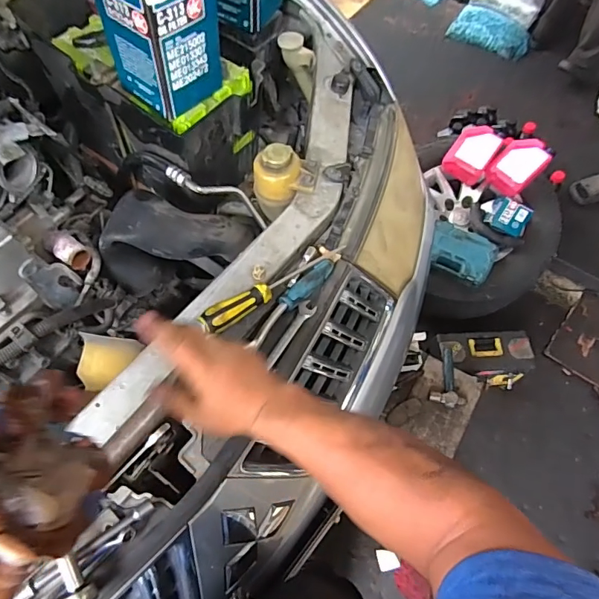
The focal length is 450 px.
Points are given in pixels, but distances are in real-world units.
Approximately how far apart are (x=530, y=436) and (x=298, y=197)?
157.4 centimetres

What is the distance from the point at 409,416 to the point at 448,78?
6.095ft

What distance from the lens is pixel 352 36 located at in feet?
2.788

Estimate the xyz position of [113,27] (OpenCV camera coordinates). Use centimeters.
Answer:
(-24.5, -35.2, 63.0)

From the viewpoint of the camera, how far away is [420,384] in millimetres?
1422

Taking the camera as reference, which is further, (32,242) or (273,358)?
(32,242)

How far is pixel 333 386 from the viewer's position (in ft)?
2.292

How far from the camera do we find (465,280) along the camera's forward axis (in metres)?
1.640

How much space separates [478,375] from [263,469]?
4.190ft

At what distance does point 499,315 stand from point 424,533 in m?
1.694

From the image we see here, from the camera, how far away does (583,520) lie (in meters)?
1.510

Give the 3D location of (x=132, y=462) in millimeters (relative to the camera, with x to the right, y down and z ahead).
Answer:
(-196, 193, 500)

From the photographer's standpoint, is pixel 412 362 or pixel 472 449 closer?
pixel 412 362

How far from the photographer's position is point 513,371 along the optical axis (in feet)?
5.255

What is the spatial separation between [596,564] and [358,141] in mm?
1693

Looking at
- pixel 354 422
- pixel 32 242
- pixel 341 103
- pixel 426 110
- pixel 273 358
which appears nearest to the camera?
pixel 354 422

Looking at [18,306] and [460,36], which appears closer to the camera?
[18,306]

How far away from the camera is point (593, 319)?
6.181 ft

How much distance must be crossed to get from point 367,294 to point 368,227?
10.7cm

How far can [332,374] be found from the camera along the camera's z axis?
2.184ft

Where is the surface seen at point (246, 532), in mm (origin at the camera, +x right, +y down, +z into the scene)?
(-70, 312, 560)

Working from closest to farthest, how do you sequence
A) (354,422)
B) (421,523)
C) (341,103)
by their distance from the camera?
(421,523) → (354,422) → (341,103)

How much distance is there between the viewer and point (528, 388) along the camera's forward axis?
182.6cm
